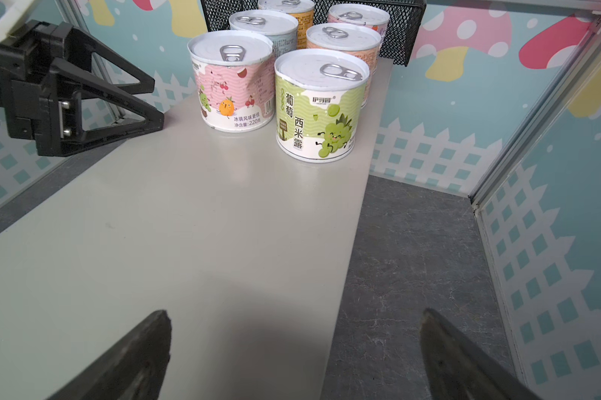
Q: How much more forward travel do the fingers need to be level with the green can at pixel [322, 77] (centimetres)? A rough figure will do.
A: 14 centimetres
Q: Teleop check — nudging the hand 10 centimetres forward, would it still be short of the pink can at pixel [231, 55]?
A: yes
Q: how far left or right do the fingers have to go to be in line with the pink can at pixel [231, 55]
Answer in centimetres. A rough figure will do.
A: 5 centimetres to the left
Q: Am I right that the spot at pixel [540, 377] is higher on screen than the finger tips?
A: no
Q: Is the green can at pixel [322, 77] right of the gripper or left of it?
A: right
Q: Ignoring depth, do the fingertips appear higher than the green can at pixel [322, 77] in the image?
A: no
